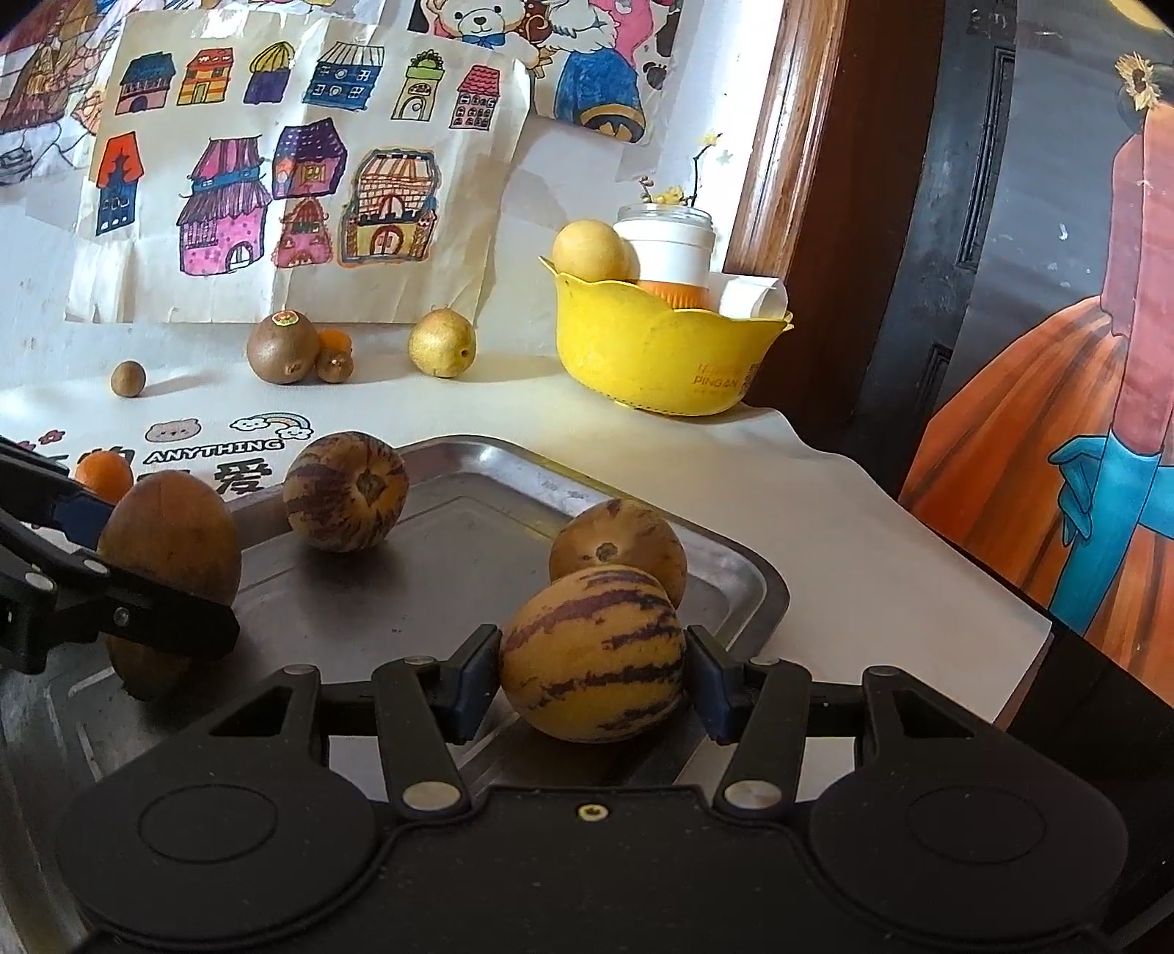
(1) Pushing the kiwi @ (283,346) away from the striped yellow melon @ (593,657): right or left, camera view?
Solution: Left
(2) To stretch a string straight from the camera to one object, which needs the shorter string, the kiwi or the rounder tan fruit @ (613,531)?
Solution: The rounder tan fruit
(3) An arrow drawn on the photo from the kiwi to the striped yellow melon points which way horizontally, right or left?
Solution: Right
